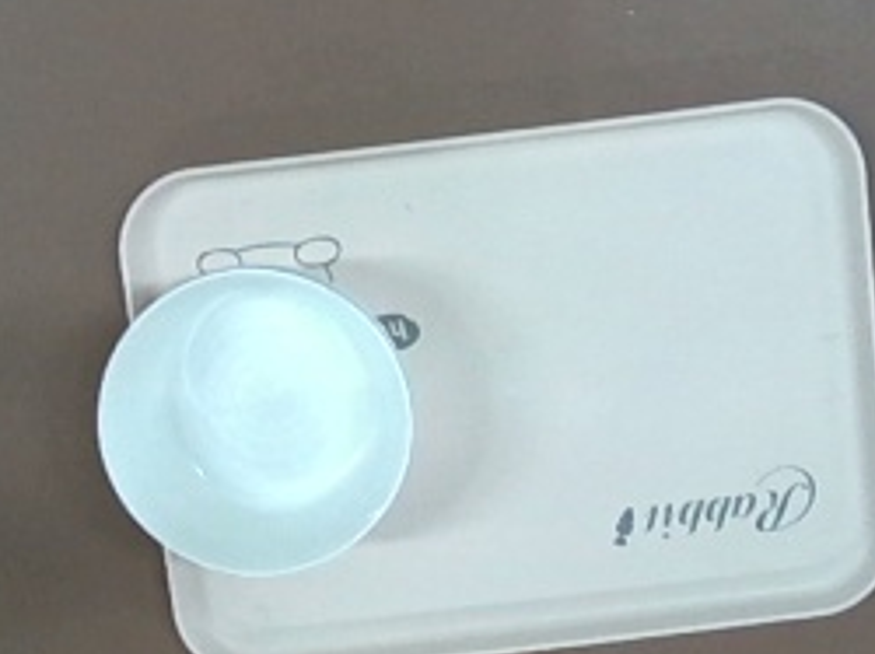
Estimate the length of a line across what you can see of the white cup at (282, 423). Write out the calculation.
Physical size ≈ 11.9 cm
Edge pixels: (99, 423), (411, 423)
Size in the image = 411 - 99 = 312 px
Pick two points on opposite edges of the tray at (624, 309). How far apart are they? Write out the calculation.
Physical size ≈ 22.0 cm
Edge pixels: (483, 138), (544, 648)
Size in the image = √((544 - 483)² + (648 - 138)²) = 514 px
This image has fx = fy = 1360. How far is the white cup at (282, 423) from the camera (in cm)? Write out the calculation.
Distance from the camera = focal length × physical size / size in the image = 1360 × 11.9 / 312 = 51.9 cm
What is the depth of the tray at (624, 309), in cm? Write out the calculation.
Distance from the camera = focal length × physical size / size in the image = 1360 × 22.0 / 514 = 58.2 cm
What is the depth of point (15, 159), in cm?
56.1
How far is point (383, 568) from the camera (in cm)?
57.9
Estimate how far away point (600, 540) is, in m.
0.577
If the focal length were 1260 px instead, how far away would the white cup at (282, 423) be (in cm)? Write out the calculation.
Distance from the camera = focal length × physical size / size in the image = 1260 × 11.9 / 312 = 48.1 cm
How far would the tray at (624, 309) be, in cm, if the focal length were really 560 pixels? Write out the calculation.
Distance from the camera = focal length × physical size / size in the image = 560 × 22.0 / 514 = 24.0 cm
